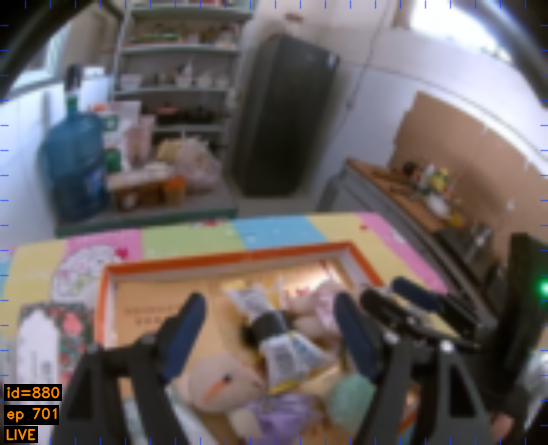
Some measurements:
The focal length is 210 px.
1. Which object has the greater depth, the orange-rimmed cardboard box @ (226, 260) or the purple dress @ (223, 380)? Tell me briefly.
the orange-rimmed cardboard box
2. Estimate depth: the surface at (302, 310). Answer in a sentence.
The surface at (302, 310) sits about 18.7 cm away.
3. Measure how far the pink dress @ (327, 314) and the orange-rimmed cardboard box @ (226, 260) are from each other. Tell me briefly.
About 11.1 cm, straight-line.
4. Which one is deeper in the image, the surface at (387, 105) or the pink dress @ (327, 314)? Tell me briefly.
the surface at (387, 105)
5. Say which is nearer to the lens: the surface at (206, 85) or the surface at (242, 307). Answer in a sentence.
The surface at (242, 307) is closer to the camera.
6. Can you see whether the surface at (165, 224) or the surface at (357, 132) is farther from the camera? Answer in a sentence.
The farther one is the surface at (357, 132).
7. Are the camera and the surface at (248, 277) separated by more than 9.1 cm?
Yes
